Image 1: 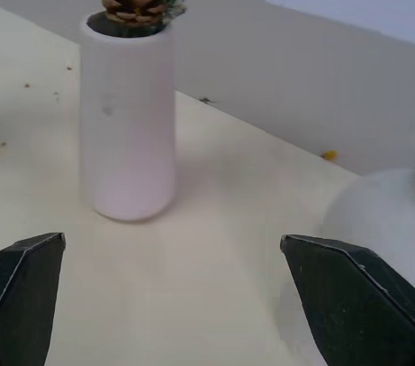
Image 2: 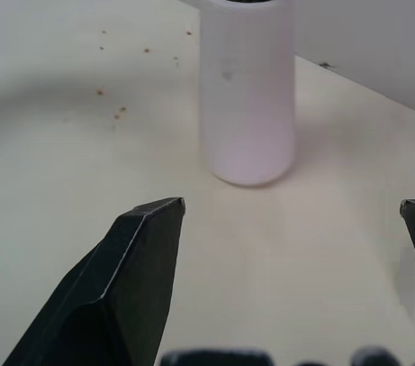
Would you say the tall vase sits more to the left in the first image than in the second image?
yes
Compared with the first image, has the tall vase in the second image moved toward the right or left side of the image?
right
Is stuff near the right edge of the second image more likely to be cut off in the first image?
no
